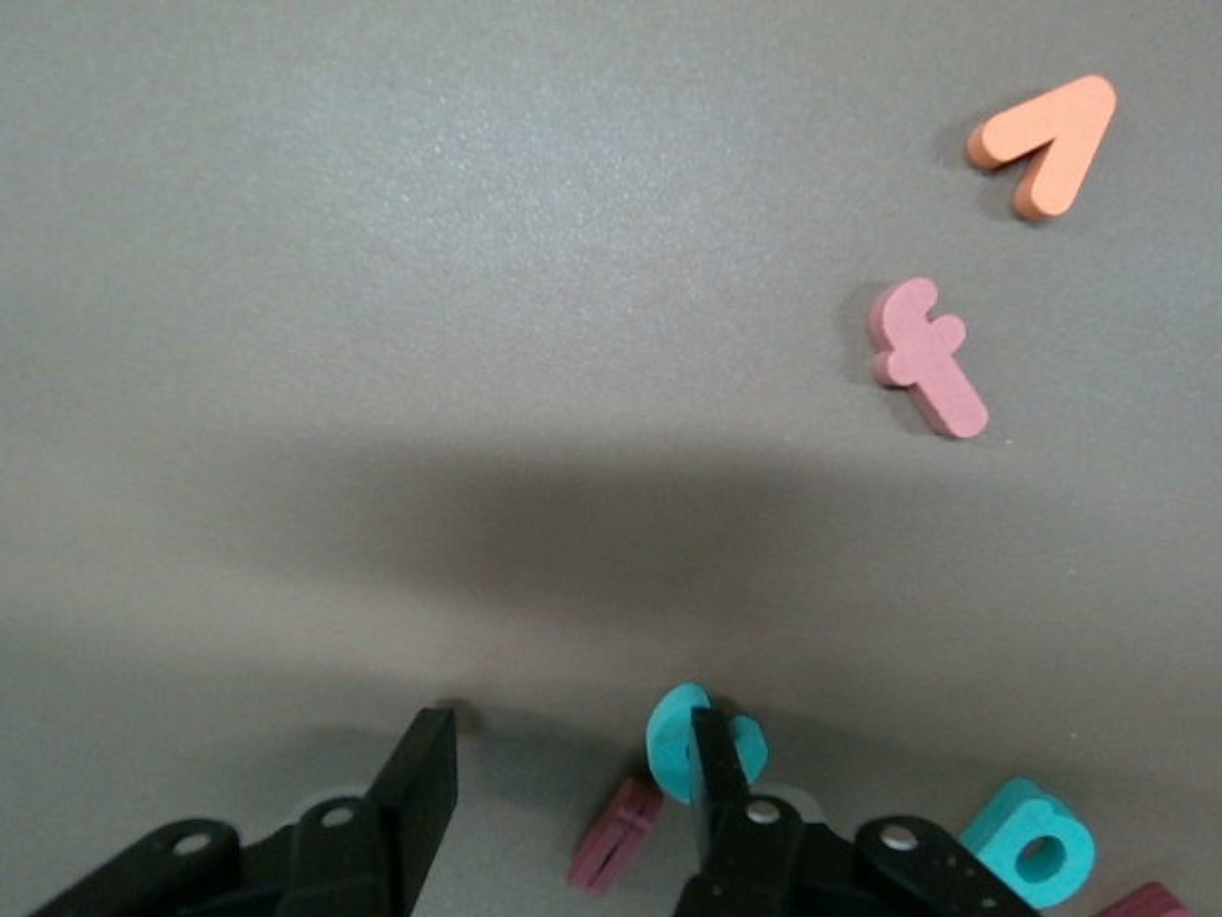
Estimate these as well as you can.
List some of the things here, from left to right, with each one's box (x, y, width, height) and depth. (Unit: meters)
1. dark red foam piece: [567, 778, 97, 118], 0.157 m
2. pink foam letter: [871, 277, 118, 160], 0.143 m
3. orange foam number: [968, 75, 149, 145], 0.137 m

